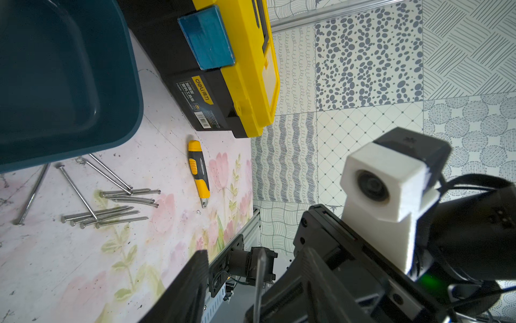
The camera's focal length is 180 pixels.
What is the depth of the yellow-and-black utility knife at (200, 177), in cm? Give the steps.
Real size ≈ 15.3 cm
Edges: (191, 140), (207, 203)
Size in pixels = √((207 - 191)² + (203 - 140)²) = 65 px
Distance = focal length × real size / size in pixels = 180 × 15.3 / 65 = 42.4 cm
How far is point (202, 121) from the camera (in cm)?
37.8
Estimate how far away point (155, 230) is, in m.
0.312
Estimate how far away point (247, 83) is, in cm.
28.5
